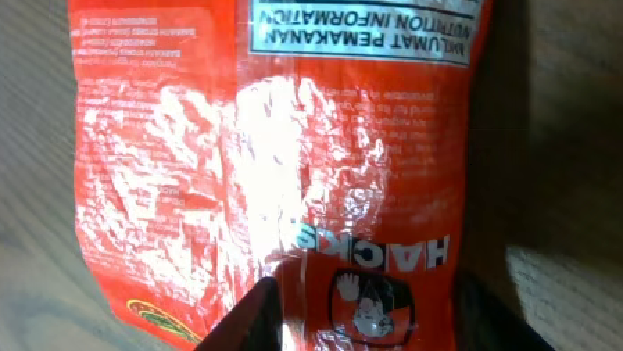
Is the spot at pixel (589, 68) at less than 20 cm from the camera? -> Yes
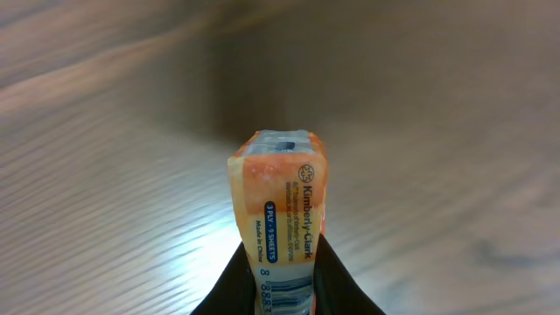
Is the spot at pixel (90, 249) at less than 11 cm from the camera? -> No
